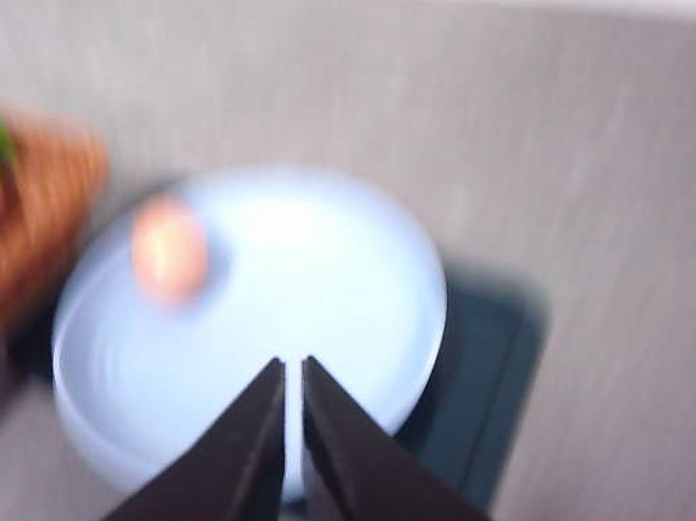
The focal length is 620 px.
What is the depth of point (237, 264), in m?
0.378
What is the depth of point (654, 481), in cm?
27.3
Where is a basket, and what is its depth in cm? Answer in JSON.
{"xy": [26, 252], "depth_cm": 33.0}
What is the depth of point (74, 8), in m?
0.707
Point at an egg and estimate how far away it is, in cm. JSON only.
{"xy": [171, 248], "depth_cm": 33.8}
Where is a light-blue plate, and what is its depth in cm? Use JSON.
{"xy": [326, 272], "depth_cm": 36.7}
